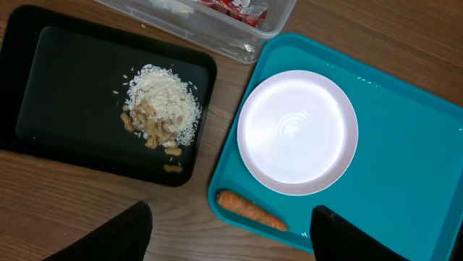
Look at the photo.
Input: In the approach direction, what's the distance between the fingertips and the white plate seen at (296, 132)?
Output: 0.260 m.
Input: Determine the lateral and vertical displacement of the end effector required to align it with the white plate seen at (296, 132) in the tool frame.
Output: 0.101 m right and 0.092 m down.
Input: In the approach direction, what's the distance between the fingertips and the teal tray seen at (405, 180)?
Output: 0.245 m.
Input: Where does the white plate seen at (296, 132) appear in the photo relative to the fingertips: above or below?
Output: Above.
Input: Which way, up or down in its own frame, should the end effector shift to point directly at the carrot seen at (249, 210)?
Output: Down.
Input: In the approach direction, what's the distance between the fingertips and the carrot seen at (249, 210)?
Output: 0.186 m.
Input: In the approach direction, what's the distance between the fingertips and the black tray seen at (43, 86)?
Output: 0.257 m.
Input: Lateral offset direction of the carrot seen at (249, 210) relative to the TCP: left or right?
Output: Right.
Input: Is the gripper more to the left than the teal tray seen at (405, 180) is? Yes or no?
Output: Yes.
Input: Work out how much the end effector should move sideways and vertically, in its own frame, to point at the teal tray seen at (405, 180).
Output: 0.292 m right and 0.176 m down.
